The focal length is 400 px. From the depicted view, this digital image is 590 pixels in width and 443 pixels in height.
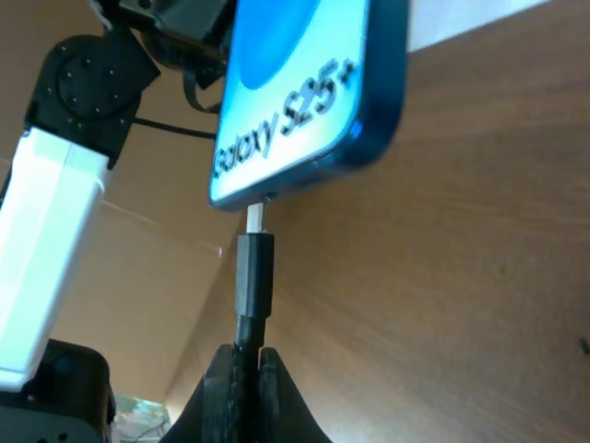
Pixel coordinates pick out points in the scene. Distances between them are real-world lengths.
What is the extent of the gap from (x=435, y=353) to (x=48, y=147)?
36.1 cm

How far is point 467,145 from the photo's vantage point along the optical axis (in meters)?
0.453

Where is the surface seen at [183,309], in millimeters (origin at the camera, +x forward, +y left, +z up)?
(932, 267, -210)

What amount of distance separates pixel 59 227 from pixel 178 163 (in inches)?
25.84

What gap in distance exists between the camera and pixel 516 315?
0.337 meters

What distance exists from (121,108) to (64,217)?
0.080 m

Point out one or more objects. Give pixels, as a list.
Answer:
- thin black charger cable [253,273]

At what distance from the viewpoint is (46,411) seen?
0.866ft

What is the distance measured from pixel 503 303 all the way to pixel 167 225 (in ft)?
2.342

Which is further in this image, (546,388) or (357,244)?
(357,244)

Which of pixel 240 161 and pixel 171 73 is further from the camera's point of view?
pixel 171 73

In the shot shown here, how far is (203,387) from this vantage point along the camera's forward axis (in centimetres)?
6.9

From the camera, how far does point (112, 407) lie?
1.115ft

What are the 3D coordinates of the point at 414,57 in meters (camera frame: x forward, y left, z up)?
(0.608, -0.176, 0.243)

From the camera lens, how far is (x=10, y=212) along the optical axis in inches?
9.28

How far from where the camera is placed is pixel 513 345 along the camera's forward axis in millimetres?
330

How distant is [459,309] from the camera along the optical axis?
382 millimetres

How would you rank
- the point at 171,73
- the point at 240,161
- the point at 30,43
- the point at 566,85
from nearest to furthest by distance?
the point at 240,161
the point at 566,85
the point at 30,43
the point at 171,73
